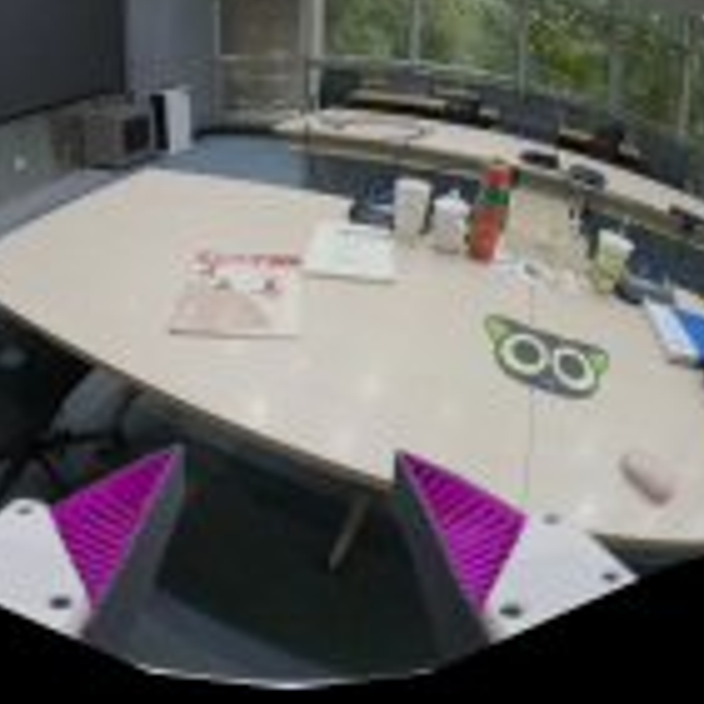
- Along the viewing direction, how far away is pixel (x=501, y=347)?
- About 71.8 cm.
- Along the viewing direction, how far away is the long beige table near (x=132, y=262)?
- About 83.1 cm.
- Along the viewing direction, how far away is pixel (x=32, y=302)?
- About 68.2 cm.
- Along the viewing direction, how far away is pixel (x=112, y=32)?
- About 308.0 cm.
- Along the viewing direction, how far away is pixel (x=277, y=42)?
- About 442.8 cm.
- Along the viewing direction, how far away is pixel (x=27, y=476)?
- About 111.7 cm.
